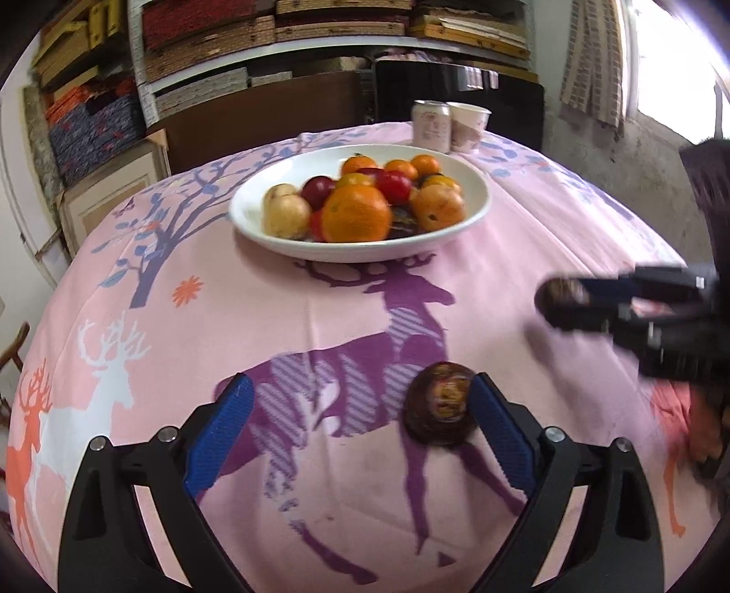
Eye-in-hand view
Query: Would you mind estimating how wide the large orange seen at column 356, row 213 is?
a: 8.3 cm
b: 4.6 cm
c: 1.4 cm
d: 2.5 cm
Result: b
